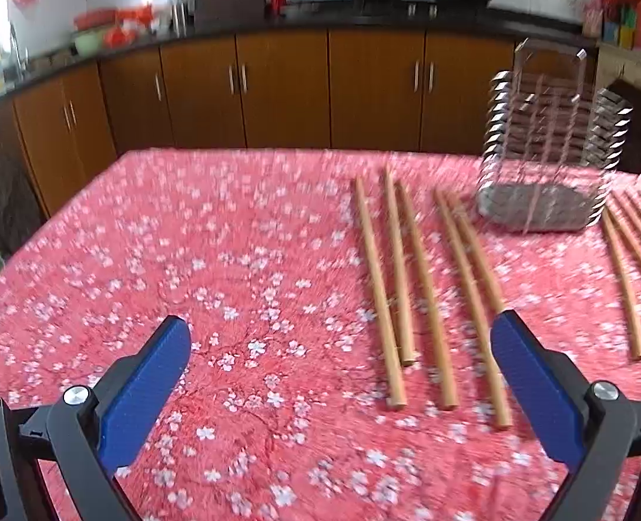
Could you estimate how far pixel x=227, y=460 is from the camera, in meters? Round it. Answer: 0.16 m.
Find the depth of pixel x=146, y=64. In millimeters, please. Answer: 1309 mm.
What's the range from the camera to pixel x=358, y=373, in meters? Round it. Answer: 0.20 m.
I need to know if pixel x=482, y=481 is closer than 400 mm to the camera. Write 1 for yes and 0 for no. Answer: 1
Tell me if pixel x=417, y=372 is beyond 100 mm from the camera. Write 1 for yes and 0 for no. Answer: 1
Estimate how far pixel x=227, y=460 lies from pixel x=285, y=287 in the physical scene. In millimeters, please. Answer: 134 mm.
